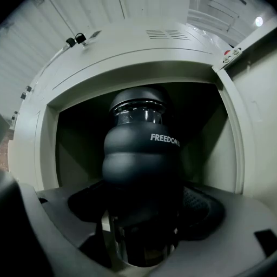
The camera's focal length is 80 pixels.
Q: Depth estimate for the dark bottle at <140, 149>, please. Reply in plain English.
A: Around 76 millimeters.
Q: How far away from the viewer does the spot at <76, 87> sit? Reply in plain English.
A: It's roughly 80 millimeters from the lens.
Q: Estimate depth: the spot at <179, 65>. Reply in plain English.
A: About 65 millimeters from the camera.
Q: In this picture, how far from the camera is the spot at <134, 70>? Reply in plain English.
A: Estimated at 73 millimeters.
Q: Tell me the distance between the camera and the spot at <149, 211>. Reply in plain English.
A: About 74 millimeters.
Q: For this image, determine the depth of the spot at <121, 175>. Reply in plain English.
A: Roughly 76 millimeters.
